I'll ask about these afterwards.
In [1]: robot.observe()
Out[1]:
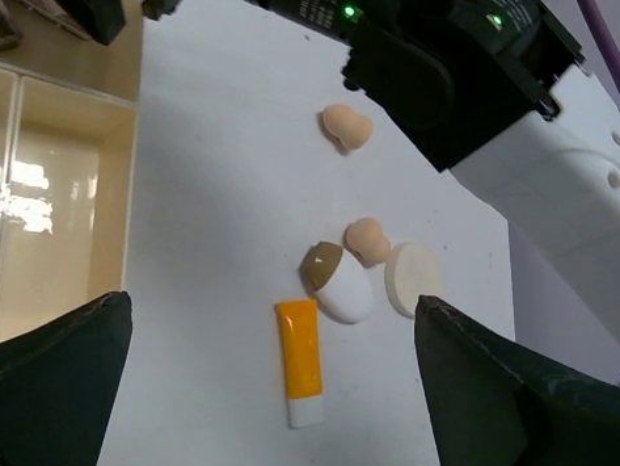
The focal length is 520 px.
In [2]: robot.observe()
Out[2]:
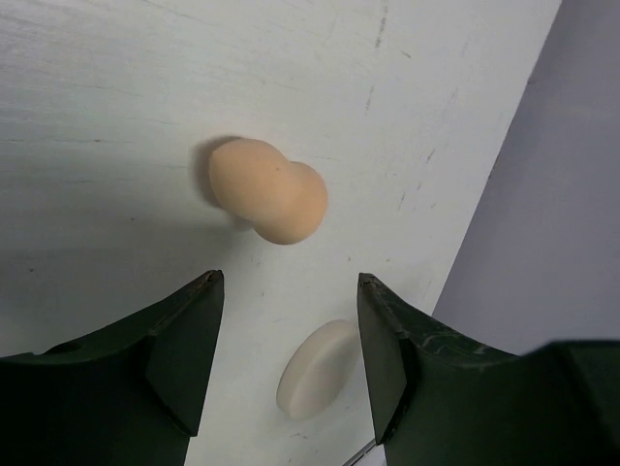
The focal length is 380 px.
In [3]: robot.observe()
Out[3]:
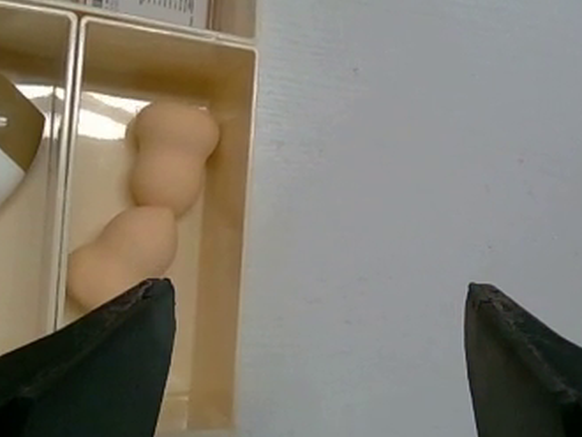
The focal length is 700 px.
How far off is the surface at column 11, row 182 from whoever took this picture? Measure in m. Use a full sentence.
The estimated depth of the surface at column 11, row 182 from the camera is 0.309 metres.
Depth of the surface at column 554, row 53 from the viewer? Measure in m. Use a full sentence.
From where the picture was taken, the surface at column 554, row 53 is about 0.456 metres away.
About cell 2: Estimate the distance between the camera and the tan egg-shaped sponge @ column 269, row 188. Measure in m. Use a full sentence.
The tan egg-shaped sponge @ column 269, row 188 appears at a camera distance of 0.150 metres.
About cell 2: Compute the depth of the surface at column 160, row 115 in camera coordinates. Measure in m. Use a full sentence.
The estimated depth of the surface at column 160, row 115 from the camera is 0.138 metres.
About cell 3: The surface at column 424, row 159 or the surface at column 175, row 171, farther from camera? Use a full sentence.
Given the surface at column 424, row 159 and the surface at column 175, row 171, the farther one from the lens is the surface at column 424, row 159.
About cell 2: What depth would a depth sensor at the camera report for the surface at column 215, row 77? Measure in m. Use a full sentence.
Along the camera's viewing axis, the surface at column 215, row 77 is 0.148 metres out.
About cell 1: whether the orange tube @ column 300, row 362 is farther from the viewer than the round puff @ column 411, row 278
Nope
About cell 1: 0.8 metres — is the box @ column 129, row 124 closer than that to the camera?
Yep
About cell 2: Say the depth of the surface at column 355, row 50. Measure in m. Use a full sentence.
Measured from the camera, the surface at column 355, row 50 is 0.195 metres away.
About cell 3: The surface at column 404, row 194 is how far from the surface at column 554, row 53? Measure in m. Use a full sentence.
The distance from the surface at column 554, row 53 to the surface at column 404, row 194 is 0.155 metres.
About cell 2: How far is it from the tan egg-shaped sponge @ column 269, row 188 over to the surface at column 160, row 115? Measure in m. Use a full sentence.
A straight line from the tan egg-shaped sponge @ column 269, row 188 to the surface at column 160, row 115 would be 0.048 metres long.
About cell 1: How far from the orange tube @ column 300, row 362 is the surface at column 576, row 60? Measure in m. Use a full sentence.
The direct distance between the surface at column 576, row 60 and the orange tube @ column 300, row 362 works out to 0.340 metres.
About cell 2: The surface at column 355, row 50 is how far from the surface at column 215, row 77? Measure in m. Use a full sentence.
The actual distance between the surface at column 215, row 77 and the surface at column 355, row 50 is close to 0.085 metres.
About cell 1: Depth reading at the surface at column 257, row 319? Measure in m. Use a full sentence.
Relative to the camera, the surface at column 257, row 319 sits at a depth of 0.473 metres.
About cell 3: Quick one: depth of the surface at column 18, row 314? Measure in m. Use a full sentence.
The depth of the surface at column 18, row 314 is 0.326 metres.
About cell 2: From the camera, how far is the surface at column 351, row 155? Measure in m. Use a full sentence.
The surface at column 351, row 155 has a depth from the camera of 0.231 metres.
